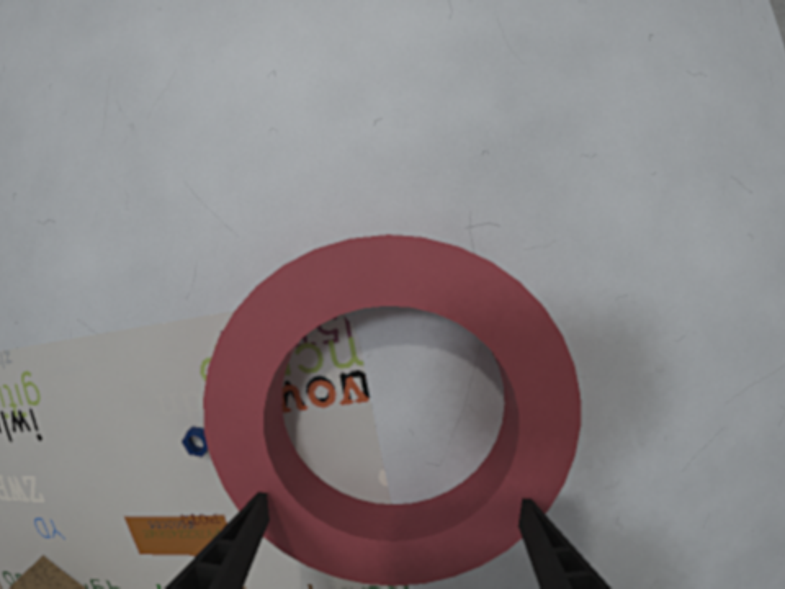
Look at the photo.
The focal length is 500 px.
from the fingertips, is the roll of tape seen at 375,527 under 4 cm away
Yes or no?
Yes
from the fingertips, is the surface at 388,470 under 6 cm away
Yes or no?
Yes
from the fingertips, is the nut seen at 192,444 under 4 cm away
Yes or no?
No
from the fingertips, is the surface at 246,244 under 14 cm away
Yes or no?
Yes
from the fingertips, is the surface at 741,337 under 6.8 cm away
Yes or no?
No
